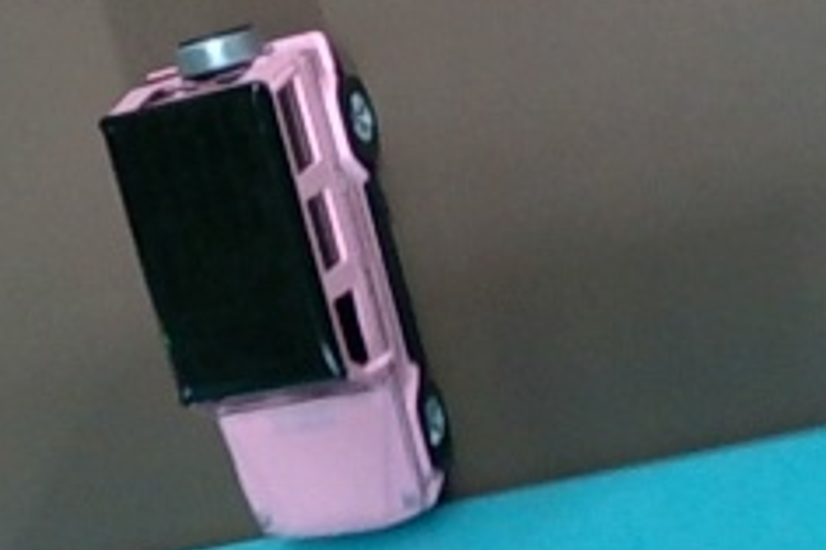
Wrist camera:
How wide is the pink jeep toy, so I know how far to open the claw? (in mm) Number only.
=> 59
